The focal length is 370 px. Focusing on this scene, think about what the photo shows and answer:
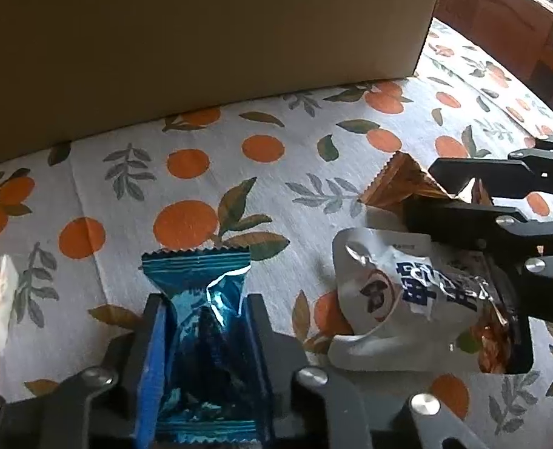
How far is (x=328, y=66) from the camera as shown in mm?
209

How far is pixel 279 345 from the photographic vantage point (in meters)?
0.095

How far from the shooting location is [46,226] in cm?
13.7

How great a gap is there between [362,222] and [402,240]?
2.1 cm

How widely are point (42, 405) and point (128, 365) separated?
0.024 meters

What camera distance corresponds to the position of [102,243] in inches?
5.40

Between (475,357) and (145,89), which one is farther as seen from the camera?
(145,89)

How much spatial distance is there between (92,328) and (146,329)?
3.7 centimetres

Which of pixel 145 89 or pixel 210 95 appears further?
pixel 210 95

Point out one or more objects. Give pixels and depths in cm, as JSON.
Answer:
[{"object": "blue foil snack packet", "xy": [204, 342], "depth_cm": 10.9}, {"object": "large brown cardboard box", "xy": [162, 15], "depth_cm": 13.7}, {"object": "orange-print tablecloth", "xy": [150, 185], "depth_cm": 15.9}]

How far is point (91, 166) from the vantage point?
0.161 meters

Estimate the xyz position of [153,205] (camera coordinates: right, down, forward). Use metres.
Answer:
(-0.052, -0.008, 0.152)

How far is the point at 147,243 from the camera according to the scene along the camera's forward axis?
0.461 ft

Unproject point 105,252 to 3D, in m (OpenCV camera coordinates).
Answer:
(-0.066, 0.011, 0.135)

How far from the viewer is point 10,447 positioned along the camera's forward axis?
0.175ft

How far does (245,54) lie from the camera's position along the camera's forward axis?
177mm

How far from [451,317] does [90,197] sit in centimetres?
15.5
